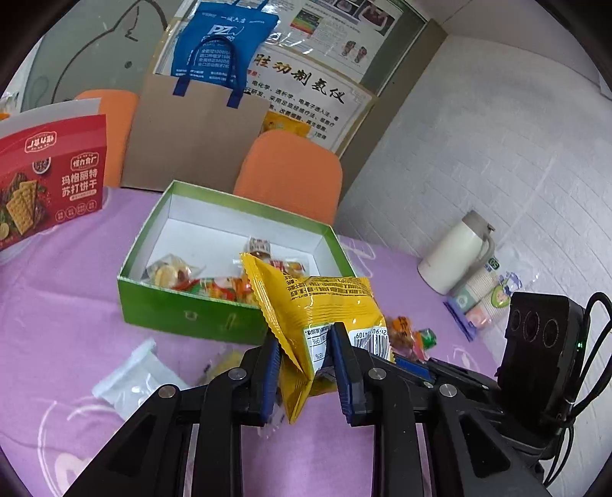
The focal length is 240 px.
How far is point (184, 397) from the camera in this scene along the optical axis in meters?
0.067

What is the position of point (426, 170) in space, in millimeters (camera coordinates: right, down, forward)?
(470, -385, 782)

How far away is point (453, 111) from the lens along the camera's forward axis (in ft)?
2.127

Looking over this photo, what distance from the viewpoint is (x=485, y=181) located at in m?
0.570

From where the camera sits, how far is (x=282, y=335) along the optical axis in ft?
0.382

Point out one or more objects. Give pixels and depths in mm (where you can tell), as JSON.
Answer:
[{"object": "red cracker box", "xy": [46, 175]}, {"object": "white packet", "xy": [134, 379], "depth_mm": 129}, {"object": "white thermos", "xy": [455, 255], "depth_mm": 564}, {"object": "yellow snack bag", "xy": [318, 306], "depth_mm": 128}, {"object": "open green box", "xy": [184, 314], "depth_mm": 191}, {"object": "purple tablecloth", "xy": [57, 306]}]

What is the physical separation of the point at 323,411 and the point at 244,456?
10.0 centimetres

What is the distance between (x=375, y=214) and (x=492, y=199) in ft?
1.764

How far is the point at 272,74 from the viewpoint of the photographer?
0.696 m

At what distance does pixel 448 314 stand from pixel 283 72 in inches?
41.03

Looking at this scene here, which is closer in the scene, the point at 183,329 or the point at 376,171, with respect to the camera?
the point at 183,329

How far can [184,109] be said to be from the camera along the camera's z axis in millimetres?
511

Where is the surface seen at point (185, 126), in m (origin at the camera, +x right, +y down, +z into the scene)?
(-0.368, -0.432, 0.549)

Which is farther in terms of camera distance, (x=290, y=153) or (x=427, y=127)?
(x=427, y=127)

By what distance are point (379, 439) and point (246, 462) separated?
172 mm

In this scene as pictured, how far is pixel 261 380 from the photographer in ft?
0.252

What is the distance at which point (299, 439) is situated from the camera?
18.8cm

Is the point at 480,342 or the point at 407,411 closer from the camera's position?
the point at 407,411
